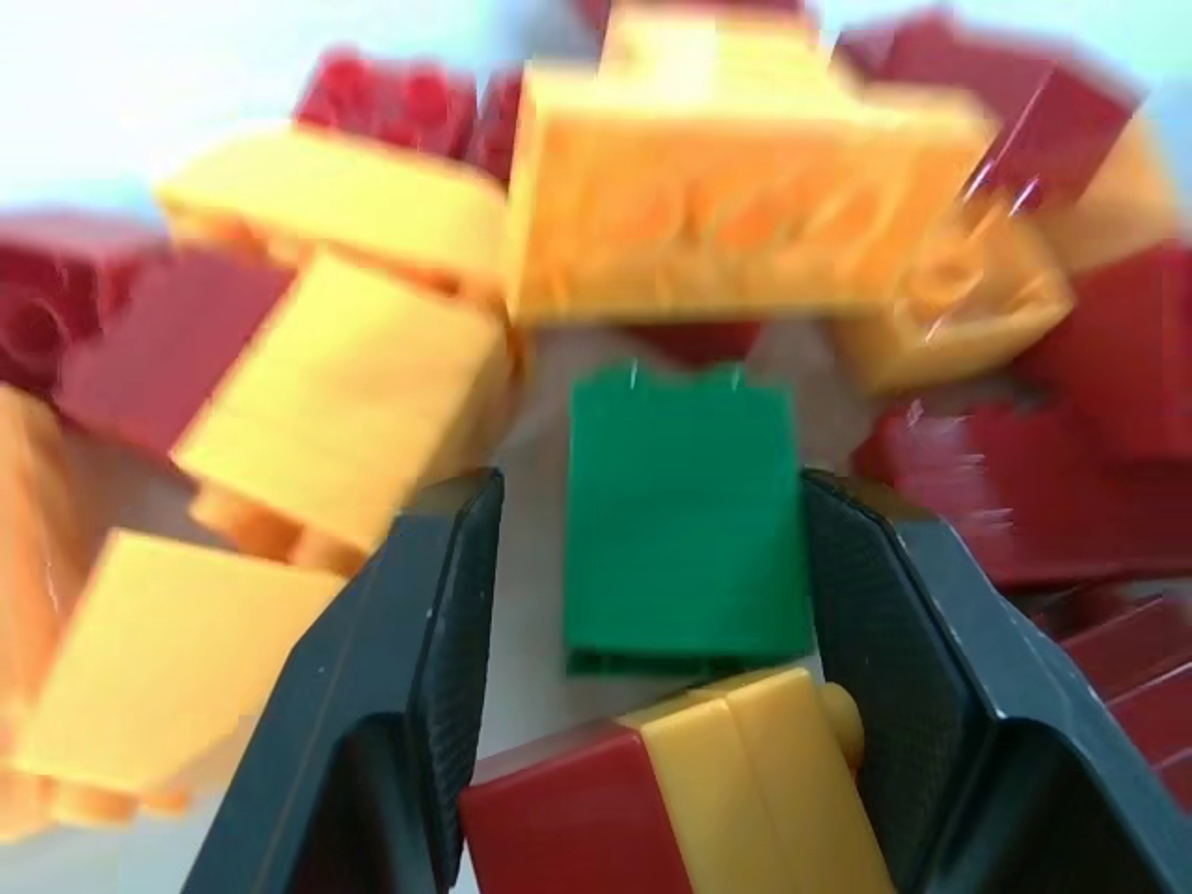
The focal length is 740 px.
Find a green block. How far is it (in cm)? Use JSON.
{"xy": [688, 516], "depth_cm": 9.9}
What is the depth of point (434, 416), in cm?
9.6
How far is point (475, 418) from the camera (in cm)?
10.7
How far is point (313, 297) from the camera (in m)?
0.103
